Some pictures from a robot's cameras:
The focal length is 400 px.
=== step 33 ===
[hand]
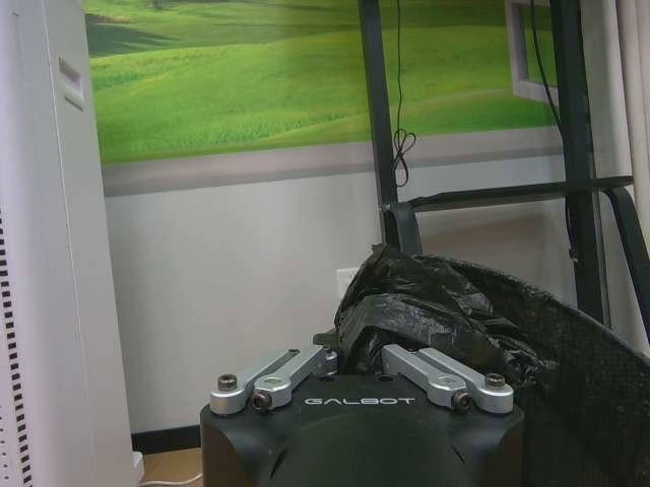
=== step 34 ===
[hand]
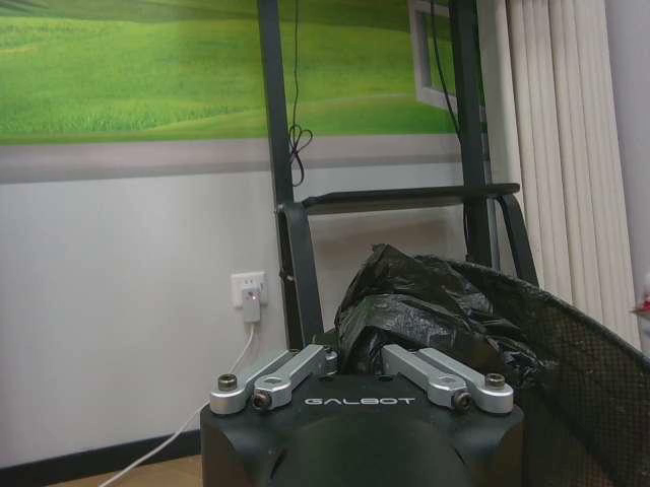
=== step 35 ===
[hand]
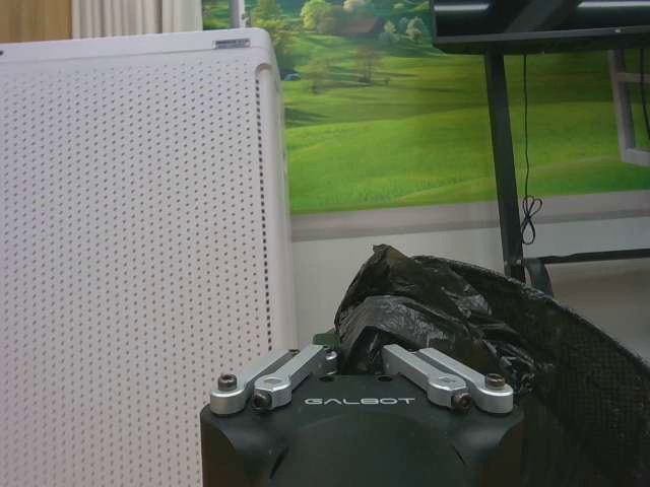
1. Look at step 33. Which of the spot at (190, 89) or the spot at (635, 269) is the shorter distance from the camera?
spot at (635, 269)
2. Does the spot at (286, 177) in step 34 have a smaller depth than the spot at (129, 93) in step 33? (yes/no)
Yes.
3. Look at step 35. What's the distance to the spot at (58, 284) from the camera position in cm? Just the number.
73.3
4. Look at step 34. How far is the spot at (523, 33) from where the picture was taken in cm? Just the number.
105.4
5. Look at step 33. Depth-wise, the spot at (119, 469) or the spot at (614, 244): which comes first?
spot at (119, 469)
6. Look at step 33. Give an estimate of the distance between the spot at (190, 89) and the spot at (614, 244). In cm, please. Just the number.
119.1
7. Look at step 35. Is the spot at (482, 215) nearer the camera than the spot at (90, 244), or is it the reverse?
spot at (90, 244)
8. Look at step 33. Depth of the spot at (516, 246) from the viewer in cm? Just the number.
113.5
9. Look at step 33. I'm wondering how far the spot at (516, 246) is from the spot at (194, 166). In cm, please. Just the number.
91.5
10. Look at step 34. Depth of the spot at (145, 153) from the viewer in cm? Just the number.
95.6
